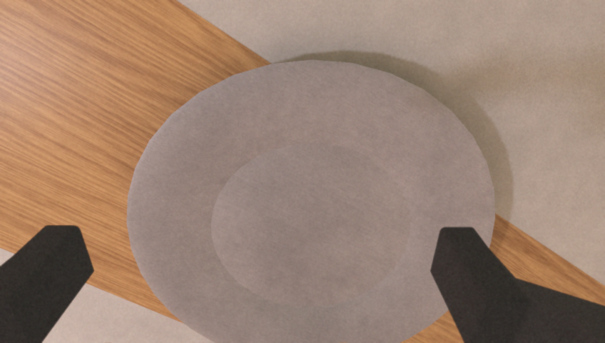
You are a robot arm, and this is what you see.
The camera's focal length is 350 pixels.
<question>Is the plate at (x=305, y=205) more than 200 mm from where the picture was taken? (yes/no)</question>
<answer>yes</answer>
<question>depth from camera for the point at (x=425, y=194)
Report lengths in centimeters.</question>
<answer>24.3</answer>
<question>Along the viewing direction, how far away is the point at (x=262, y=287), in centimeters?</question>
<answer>28.6</answer>
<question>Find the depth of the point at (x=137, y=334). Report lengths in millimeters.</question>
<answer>315</answer>
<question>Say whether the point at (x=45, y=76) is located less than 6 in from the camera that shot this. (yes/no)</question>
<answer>no</answer>
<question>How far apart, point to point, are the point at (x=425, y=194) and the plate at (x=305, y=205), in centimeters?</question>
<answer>8.4</answer>
